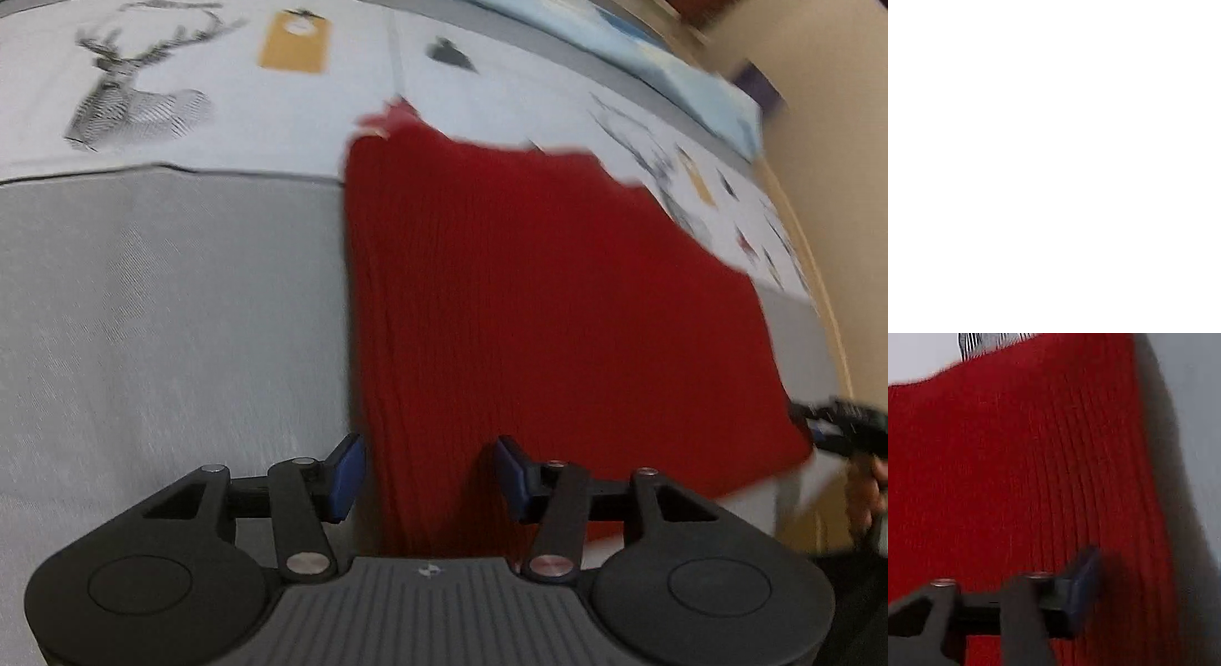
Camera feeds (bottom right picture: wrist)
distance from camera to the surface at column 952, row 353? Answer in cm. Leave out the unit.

35.6

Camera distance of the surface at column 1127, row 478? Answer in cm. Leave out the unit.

16.6

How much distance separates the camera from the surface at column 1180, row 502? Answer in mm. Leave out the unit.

202

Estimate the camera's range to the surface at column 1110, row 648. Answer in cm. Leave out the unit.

14.1

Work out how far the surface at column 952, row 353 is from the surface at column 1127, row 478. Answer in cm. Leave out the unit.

25.3

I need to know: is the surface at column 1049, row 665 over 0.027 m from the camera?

Yep.

